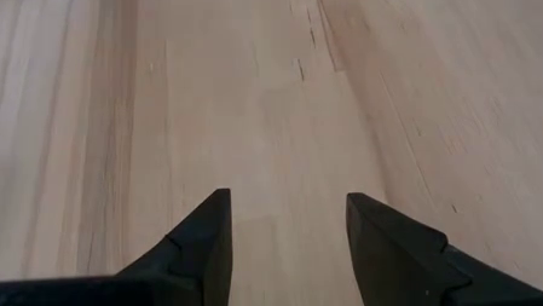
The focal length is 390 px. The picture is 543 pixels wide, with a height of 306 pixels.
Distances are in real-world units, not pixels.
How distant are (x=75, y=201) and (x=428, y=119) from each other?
0.561 ft

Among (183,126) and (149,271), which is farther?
(183,126)

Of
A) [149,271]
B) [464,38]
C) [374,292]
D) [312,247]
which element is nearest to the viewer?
[149,271]

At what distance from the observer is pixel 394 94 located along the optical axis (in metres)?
0.183

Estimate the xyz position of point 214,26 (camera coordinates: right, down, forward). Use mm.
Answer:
(-33, -74, 227)

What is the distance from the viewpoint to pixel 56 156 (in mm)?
206

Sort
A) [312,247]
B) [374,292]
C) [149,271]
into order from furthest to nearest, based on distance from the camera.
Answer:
[312,247] → [374,292] → [149,271]

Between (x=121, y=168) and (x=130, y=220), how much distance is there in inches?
1.13

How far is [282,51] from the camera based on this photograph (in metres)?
0.208

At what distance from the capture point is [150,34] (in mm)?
235

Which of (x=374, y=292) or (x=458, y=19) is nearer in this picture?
(x=374, y=292)

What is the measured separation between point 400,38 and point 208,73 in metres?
0.102

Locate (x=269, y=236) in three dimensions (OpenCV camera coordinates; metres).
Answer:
(-0.001, 0.035, 0.164)

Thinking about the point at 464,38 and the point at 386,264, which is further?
the point at 464,38

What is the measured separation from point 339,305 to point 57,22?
0.248 meters

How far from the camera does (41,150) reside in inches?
8.27

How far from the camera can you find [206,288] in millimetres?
68

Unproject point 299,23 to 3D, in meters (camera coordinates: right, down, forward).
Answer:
(0.015, -0.072, 0.215)

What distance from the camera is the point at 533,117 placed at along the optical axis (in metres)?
0.164

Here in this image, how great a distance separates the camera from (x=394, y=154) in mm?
169

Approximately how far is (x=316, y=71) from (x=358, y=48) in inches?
0.99

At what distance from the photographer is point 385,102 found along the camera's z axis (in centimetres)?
18.2
